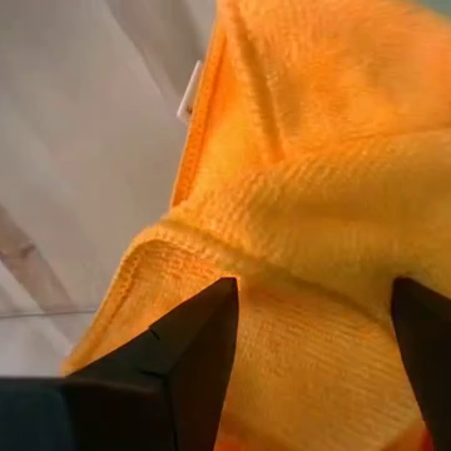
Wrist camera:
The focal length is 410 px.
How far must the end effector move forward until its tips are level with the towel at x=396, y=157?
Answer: 0.3 inches
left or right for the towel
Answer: Right
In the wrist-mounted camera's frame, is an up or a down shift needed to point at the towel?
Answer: Up
